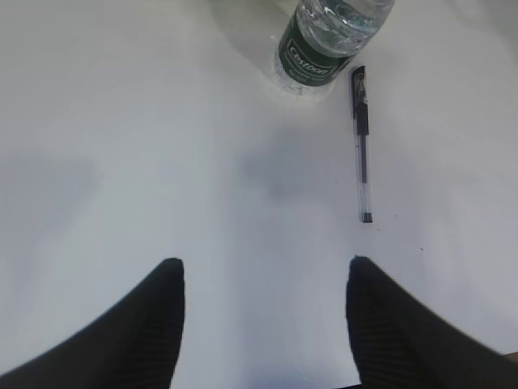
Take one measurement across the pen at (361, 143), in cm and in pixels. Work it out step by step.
True size ≈ 15.0 cm
Endpoints: (357, 68), (367, 223)
Apparent size = √((367 - 357)² + (223 - 68)²) = 155 px
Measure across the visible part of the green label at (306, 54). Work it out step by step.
True size ≈ 5.5 cm
Endpoints: (282, 35), (334, 77)
Apparent size = √((334 - 282)² + (77 - 35)²) = 67 px
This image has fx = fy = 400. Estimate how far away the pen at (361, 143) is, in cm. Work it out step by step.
Depth = focal length · true size / apparent size = 400 · 15.0 / 155 = 38.7 cm
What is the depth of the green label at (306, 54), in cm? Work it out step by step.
Depth = focal length · true size / apparent size = 400 · 5.5 / 67 = 32.8 cm
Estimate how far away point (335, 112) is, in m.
0.382
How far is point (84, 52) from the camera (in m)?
0.346
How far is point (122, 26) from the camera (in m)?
0.356
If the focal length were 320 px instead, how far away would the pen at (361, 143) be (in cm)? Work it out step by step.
Depth = focal length · true size / apparent size = 320 · 15.0 / 155 = 31.0 cm
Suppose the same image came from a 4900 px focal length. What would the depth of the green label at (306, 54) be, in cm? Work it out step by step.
Depth = focal length · true size / apparent size = 4900 · 5.5 / 67 = 402.2 cm
